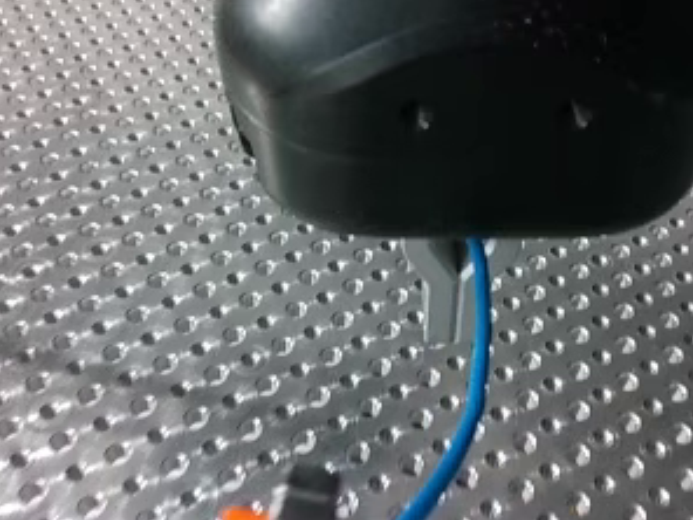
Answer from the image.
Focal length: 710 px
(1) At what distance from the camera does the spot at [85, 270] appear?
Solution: about 0.314 m
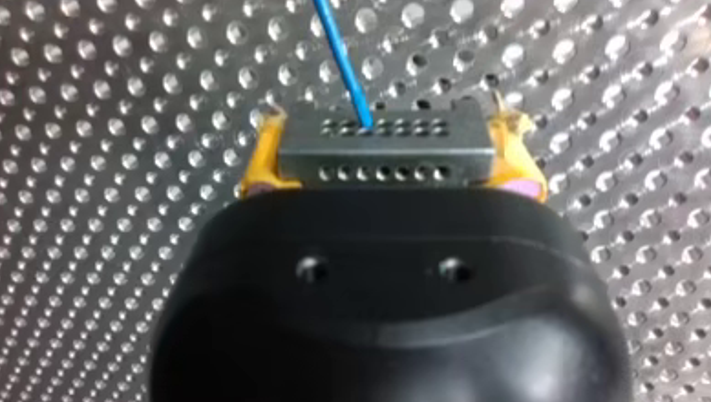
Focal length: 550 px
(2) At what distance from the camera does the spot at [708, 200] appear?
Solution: about 0.244 m
